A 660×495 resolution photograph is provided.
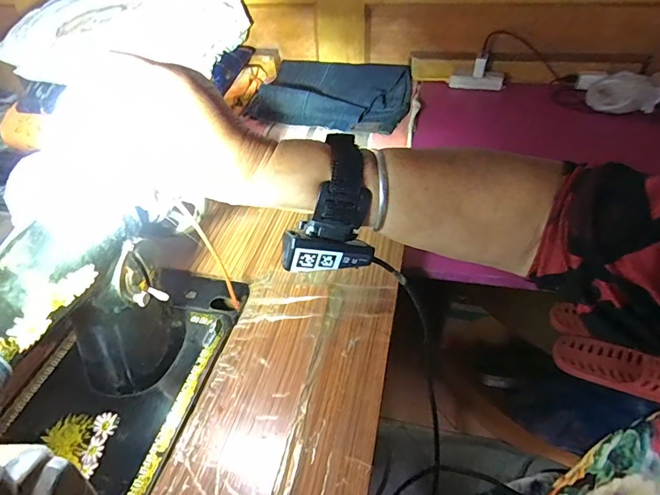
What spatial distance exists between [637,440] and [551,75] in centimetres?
90.9

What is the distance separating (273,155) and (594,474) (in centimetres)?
30.4

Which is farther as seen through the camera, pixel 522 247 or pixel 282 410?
pixel 282 410

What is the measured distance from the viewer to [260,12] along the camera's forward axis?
101.5cm

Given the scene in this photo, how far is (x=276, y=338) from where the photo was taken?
0.460m

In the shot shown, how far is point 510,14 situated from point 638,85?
292 mm

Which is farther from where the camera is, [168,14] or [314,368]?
[168,14]

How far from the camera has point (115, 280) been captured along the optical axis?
0.354 metres

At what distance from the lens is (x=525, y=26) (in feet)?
3.106

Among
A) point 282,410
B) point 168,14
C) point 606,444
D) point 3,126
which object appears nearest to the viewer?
point 606,444

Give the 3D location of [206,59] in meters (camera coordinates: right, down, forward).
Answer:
(-0.259, -0.395, 0.908)

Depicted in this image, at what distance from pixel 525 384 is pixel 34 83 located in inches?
51.93

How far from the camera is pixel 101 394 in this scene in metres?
0.417

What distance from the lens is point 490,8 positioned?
904 mm

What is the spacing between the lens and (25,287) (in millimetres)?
293

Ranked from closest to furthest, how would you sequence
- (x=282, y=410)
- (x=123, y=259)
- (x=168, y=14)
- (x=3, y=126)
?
1. (x=123, y=259)
2. (x=282, y=410)
3. (x=168, y=14)
4. (x=3, y=126)

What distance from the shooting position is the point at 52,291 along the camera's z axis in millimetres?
305

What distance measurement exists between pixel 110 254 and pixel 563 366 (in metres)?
0.793

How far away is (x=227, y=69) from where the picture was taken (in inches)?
37.74

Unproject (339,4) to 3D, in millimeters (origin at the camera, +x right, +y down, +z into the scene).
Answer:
(21, -545, 969)

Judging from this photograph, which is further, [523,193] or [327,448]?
[327,448]

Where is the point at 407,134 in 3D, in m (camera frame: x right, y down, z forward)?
(0.152, -0.223, 0.854)

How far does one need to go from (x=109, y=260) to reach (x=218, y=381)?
16.1 cm
